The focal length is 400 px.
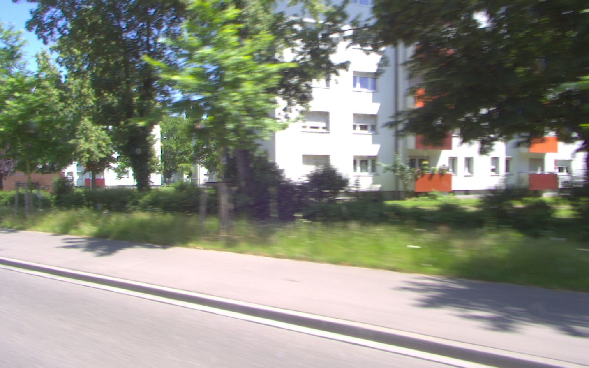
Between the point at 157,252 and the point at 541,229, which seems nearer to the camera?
the point at 157,252

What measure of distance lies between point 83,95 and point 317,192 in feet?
53.0

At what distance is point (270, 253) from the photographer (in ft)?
25.1

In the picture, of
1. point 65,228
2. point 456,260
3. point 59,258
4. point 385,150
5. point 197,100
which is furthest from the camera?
point 385,150

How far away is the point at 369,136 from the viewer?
26714 millimetres

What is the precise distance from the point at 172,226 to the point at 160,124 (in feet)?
7.71

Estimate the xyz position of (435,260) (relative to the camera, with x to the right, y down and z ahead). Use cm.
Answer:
(227, 117, 653)

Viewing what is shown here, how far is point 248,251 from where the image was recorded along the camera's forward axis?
25.9ft

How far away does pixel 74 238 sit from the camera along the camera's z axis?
9823mm

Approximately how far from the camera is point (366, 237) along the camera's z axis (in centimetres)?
762

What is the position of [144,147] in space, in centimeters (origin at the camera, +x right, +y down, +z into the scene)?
(-622, -146, 1656)

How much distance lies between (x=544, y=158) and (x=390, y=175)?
44.9 ft

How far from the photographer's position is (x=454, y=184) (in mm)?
28597

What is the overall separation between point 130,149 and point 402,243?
13392 mm

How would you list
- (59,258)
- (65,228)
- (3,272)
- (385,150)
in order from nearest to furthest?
(3,272) < (59,258) < (65,228) < (385,150)

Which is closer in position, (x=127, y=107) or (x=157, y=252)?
(x=157, y=252)

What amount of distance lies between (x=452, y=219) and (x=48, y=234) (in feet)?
34.6

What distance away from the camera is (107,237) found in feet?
32.6

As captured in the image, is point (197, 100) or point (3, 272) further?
point (197, 100)

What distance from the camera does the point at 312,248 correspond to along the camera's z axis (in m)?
7.44

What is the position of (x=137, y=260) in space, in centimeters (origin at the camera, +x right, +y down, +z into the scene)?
(-287, 136, 733)

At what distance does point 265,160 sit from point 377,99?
1318 cm

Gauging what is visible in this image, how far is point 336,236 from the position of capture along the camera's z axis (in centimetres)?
810
